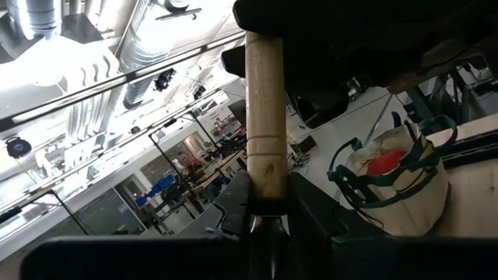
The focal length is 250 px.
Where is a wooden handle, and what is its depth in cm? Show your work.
Position in the image: (267, 144)
Endpoints: (264, 35), (267, 199)
Span in the image = √((267 − 264)² + (199 − 35)²) = 164 px
Actual span ≈ 6.7 cm
Depth = focal length × actual span ÷ span in the image = 250 × 6.7 ÷ 164 = 10.2 cm
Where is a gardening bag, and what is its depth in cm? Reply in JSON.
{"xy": [397, 198], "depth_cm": 39.0}
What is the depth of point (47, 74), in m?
2.40
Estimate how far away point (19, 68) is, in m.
2.15
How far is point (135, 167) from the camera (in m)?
4.72
